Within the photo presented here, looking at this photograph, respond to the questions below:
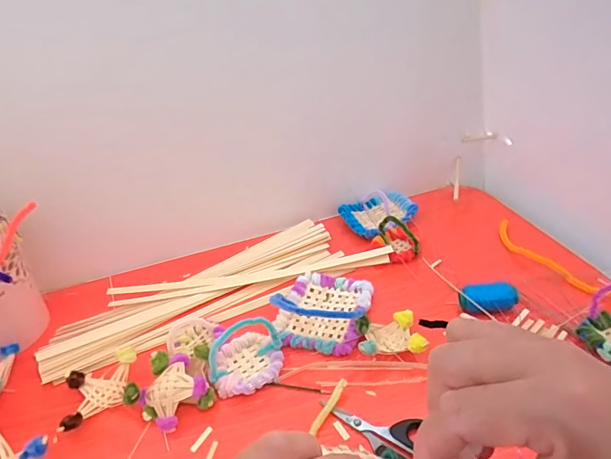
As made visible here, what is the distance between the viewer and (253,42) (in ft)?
2.069

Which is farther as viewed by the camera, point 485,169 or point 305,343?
point 485,169

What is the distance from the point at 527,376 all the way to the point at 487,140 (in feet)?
1.778

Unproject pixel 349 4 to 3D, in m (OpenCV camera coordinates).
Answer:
(0.060, -0.311, 0.588)

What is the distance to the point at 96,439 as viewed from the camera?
37.6 cm

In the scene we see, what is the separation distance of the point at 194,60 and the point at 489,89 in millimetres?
434

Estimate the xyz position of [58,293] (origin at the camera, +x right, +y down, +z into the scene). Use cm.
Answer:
(-32.7, 8.5, 56.3)

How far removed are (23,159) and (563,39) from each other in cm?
67.4

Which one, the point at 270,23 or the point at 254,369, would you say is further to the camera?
the point at 270,23

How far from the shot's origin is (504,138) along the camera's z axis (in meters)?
0.606

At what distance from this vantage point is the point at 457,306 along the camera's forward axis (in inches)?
17.48

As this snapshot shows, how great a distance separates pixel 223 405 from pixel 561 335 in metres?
0.320

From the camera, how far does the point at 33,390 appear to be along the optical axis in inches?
16.86

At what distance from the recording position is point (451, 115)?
61.5 centimetres

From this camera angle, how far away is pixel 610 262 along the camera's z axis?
483 millimetres

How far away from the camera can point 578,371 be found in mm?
162

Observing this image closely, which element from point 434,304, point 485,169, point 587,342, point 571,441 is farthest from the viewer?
point 485,169

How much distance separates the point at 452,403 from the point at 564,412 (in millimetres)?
40

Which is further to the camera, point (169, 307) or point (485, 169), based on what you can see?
point (485, 169)

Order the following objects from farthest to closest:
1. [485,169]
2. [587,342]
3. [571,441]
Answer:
[485,169] → [587,342] → [571,441]

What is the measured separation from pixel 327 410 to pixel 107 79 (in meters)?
0.540

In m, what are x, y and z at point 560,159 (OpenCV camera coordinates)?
(0.307, -0.084, 0.509)

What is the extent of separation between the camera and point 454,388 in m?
0.183
